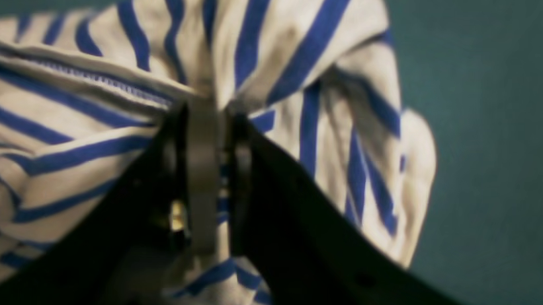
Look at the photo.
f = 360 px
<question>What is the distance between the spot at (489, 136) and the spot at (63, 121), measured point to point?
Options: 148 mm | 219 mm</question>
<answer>148 mm</answer>
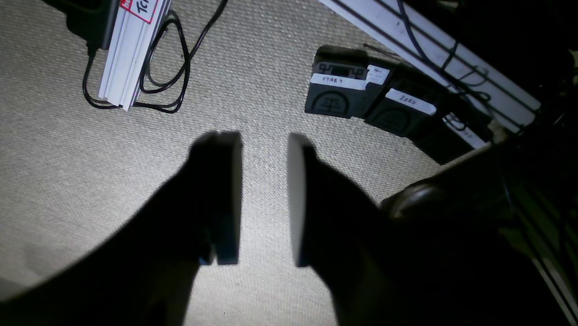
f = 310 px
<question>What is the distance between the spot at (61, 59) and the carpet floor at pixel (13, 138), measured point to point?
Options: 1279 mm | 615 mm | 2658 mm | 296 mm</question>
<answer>296 mm</answer>
